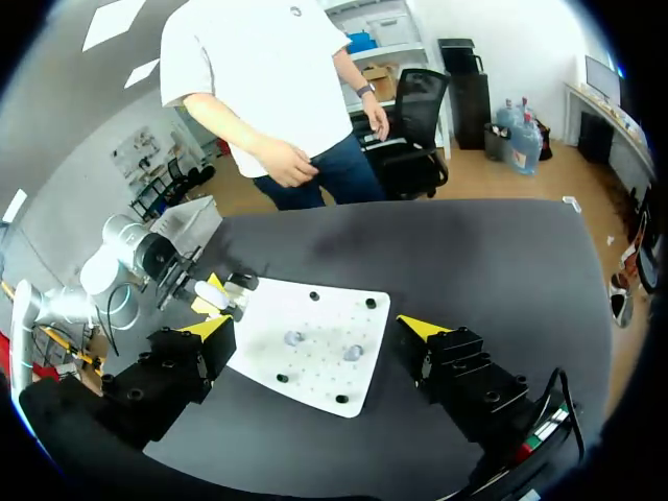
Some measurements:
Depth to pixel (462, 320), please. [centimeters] ~20.8 cm
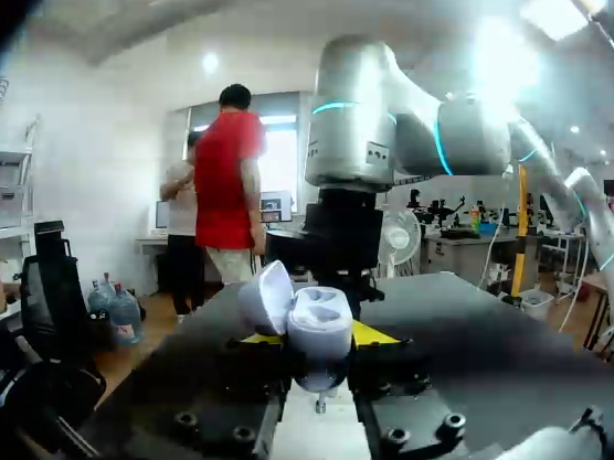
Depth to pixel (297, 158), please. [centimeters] ~286.8 cm
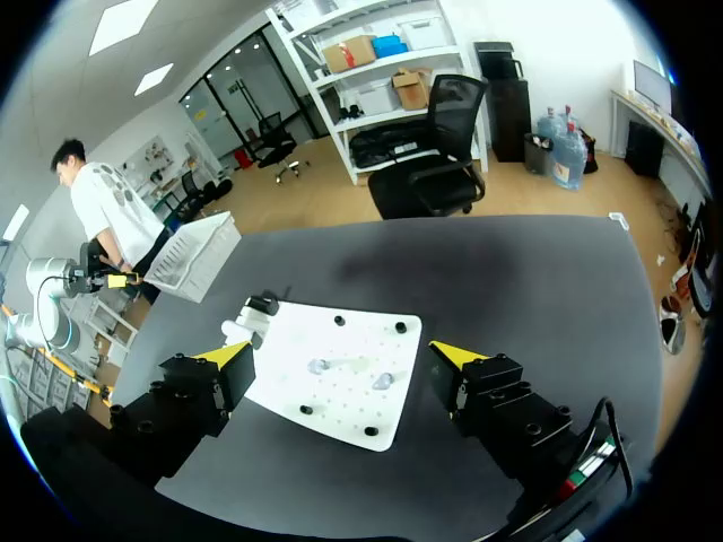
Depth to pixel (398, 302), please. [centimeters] ~30.0 cm
